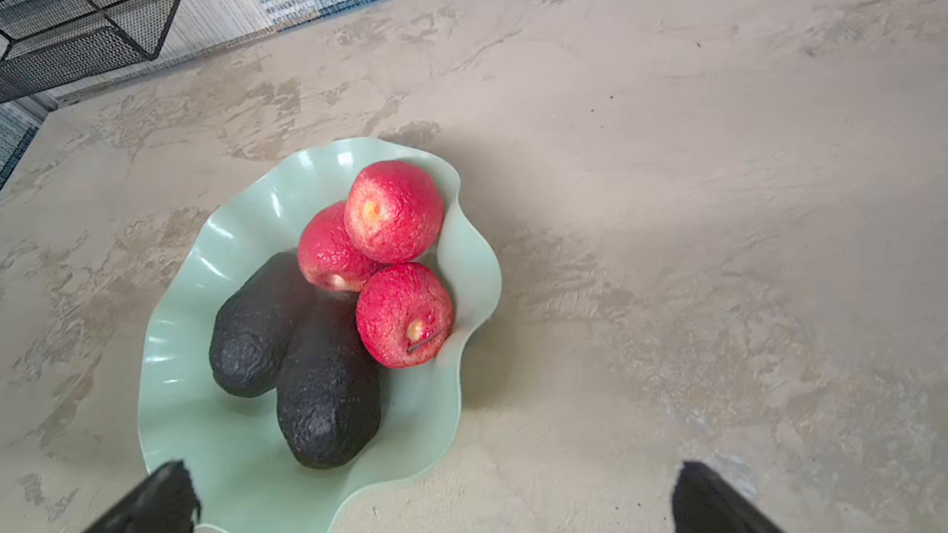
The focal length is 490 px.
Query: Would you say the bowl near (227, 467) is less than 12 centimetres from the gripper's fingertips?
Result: no
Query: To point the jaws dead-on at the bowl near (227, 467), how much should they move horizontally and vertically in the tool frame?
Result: 11.2 centimetres left and 15.2 centimetres down
